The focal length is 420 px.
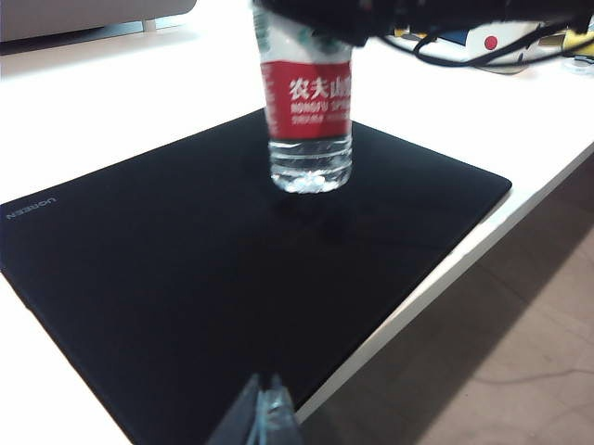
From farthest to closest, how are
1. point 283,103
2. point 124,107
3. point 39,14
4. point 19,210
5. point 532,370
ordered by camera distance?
point 532,370, point 39,14, point 124,107, point 19,210, point 283,103

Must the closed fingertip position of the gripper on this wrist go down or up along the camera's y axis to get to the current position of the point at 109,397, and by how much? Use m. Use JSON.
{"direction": "down", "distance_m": 0.050}

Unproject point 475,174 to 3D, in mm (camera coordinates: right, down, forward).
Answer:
(161, -46, 399)

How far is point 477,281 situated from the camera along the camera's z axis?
122.3 centimetres

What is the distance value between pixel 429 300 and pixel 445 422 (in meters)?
0.74

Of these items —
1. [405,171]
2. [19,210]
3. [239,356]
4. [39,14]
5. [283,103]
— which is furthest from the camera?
[39,14]

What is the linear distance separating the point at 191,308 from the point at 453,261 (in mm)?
187

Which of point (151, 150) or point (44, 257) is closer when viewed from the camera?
point (44, 257)

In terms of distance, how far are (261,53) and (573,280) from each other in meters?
1.29

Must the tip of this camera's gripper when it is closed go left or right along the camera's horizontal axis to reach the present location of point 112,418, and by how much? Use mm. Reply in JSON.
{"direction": "left", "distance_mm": 84}

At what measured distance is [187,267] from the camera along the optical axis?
28.8 centimetres

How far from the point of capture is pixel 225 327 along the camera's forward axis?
0.25m

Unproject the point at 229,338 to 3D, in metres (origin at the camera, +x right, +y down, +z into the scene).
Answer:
(-0.043, 0.067, 0.243)

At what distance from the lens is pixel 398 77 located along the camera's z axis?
2.030 ft

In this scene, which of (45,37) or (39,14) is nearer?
(39,14)

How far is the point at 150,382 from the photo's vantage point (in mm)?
221

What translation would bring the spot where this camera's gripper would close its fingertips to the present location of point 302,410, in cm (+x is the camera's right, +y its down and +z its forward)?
(0.8, 5.9, 12.5)

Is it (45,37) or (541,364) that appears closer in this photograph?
(45,37)

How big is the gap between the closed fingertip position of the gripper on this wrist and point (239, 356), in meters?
0.15

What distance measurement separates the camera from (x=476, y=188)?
1.247 feet

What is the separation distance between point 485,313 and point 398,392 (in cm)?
35.9

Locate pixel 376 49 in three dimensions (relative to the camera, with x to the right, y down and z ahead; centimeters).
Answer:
(12.3, -30.0, 72.8)

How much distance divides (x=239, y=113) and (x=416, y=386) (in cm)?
75.7

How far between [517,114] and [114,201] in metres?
0.47

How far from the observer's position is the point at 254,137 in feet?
1.46

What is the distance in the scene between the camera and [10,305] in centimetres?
25.9

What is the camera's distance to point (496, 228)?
0.34 metres
